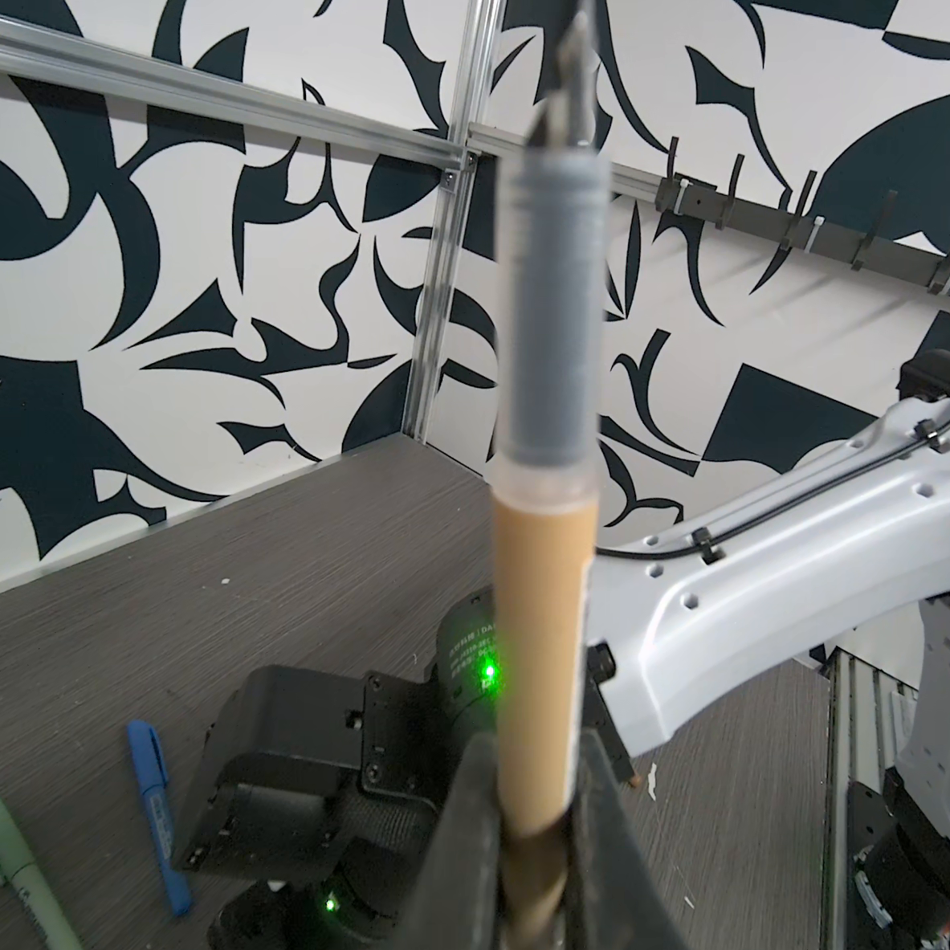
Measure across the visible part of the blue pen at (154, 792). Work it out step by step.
True span: about 13.2 cm
Opposite edges: (140, 720), (180, 914)
Span in pixels = sqrt((180 - 140)^2 + (914 - 720)^2) = 198 px
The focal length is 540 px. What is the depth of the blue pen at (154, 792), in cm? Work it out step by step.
Depth = focal length * true span / span in pixels = 540 * 13.2 / 198 = 36.0 cm
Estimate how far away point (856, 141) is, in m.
0.572
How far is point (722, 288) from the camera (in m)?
0.678
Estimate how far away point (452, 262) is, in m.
0.857
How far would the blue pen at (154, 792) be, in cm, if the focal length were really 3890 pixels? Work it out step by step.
Depth = focal length * true span / span in pixels = 3890 * 13.2 / 198 = 259.3 cm
